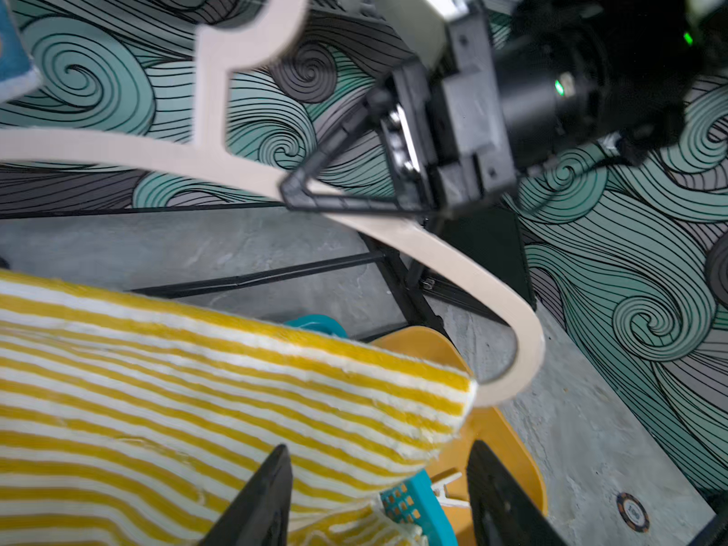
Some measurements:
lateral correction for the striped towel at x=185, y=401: left
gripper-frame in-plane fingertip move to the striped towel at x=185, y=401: 12 cm to the left, 6 cm down
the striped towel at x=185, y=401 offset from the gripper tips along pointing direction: 7 cm
